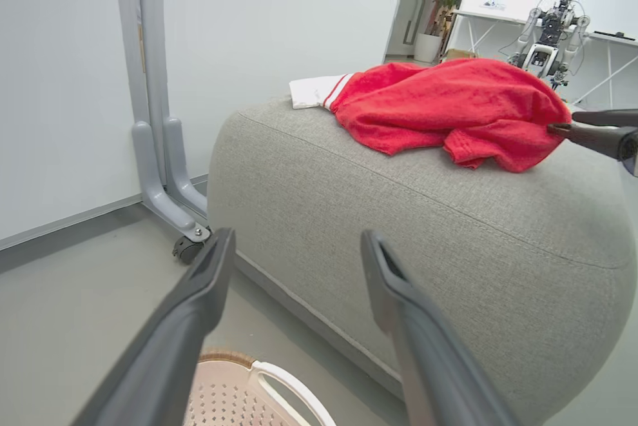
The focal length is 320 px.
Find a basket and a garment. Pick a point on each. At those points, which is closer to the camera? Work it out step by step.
Basket: at (237, 412), depth ≈ 36.4 cm
Garment: at (472, 105), depth ≈ 32.6 cm
Compare the depths: 32.6 < 36.4
Answer: garment
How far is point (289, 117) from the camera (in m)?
0.435
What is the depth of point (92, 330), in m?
0.497
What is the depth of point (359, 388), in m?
0.477
